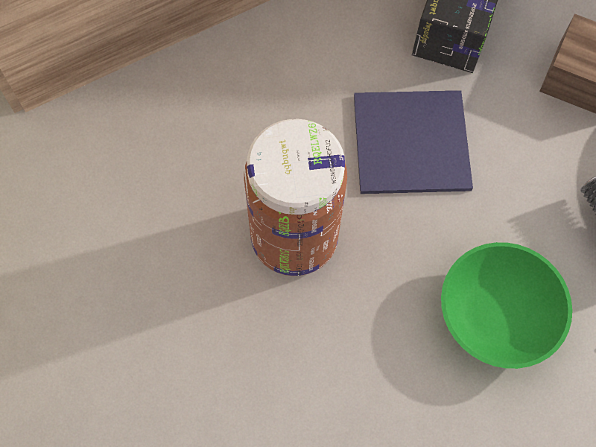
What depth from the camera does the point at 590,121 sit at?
66.7 cm

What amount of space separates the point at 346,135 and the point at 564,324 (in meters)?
0.215

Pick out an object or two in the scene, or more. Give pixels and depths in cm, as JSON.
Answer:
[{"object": "jar", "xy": [295, 195], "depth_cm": 50.0}, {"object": "tile", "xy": [412, 142], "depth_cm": 65.2}, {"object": "bowl", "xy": [506, 305], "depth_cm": 60.6}]

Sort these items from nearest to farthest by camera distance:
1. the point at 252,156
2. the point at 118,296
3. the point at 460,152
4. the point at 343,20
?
the point at 252,156, the point at 118,296, the point at 460,152, the point at 343,20

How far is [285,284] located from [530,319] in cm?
17.7

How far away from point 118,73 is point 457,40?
26.9cm

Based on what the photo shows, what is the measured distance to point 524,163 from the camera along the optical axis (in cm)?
65.3

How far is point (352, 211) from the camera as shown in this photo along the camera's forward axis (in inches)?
25.05

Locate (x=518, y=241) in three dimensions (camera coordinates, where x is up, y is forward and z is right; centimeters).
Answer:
(-1.3, 62.9, 16.4)

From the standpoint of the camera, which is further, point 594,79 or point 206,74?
point 206,74

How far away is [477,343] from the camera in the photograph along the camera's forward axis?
59.2 centimetres

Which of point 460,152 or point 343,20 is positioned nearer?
point 460,152

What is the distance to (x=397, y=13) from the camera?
703 millimetres

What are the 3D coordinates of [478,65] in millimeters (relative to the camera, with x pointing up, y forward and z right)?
(128, 685, 146)

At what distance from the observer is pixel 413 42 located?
2.271 feet

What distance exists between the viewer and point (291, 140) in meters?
0.513

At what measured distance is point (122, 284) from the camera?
0.613 m

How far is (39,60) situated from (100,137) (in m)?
0.074
